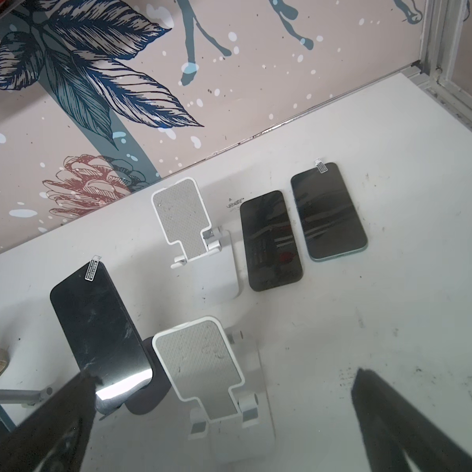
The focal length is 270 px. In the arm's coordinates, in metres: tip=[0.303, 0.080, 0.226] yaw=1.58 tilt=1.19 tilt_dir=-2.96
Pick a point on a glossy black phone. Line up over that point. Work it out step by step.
Glossy black phone: pixel (331, 225)
Where the gripper would land: (311, 432)
Gap right in the picture ~ 0.071 m
Gap up in the picture ~ 0.205 m
Picture right, in the arm's axes = (cos(yaw), sin(yaw)) = (cos(1.58), sin(1.58)) = (-0.009, 1.000)
Picture up, in the arm's axes = (-sin(yaw), cos(yaw)) = (-1.000, -0.009)
Move = gap right * picture right + gap up * picture up = 0.071 * (-0.009, 1.000) + 0.205 * (-1.000, -0.009) = (-0.206, 0.069) m
Goal = tip + move = (0.303, 0.080) + (-0.206, 0.069) = (0.097, 0.149) m
Distance to move = sqrt((-0.206)**2 + 0.069**2) = 0.217 m
Lined up to begin with (within 0.02 m)? 0.217 >= 0.02, so no
